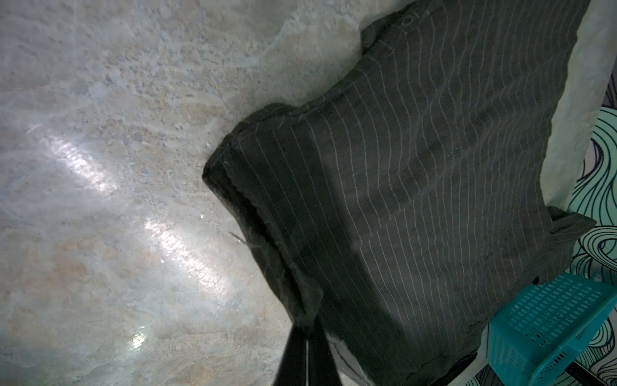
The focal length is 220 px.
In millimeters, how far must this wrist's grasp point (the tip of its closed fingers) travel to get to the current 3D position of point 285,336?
173

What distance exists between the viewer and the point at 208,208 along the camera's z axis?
0.153 m

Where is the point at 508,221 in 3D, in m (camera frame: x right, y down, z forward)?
(0.316, 0.033, 0.333)

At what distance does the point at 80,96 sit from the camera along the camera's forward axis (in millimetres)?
107

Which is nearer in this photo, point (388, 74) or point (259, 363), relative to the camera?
point (388, 74)

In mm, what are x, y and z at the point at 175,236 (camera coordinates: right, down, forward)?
(-90, 25, 152)

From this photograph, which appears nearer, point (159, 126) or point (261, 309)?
point (159, 126)

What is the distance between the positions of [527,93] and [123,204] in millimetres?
374

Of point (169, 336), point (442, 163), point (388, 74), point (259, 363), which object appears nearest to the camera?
point (388, 74)

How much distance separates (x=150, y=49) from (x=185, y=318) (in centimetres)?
18.1

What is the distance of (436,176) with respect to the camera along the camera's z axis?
21.5 centimetres

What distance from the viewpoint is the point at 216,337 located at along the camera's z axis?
0.202m

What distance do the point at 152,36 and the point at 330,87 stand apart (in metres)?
0.104

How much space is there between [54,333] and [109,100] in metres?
0.152

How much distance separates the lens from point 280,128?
147 mm

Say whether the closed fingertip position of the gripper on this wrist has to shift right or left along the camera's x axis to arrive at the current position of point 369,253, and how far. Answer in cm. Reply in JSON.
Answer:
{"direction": "right", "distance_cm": 6.8}

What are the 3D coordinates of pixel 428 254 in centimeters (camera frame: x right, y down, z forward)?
(15.5, 6.6, 26.8)

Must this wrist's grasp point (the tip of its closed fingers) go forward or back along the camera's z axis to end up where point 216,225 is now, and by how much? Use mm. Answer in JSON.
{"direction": "forward", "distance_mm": 66}

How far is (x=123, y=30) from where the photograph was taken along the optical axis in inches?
4.12

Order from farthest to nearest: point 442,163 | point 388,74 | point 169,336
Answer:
point 442,163
point 169,336
point 388,74

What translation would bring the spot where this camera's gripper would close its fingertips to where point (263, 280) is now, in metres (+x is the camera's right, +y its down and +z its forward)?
(-0.037, 0.019, 0.103)

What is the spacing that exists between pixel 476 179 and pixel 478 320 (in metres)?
0.360

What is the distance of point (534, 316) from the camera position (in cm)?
46.0

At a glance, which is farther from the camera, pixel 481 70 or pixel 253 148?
pixel 481 70

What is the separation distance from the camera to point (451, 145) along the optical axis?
205 mm

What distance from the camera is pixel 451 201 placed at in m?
0.247

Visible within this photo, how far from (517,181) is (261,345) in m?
0.386
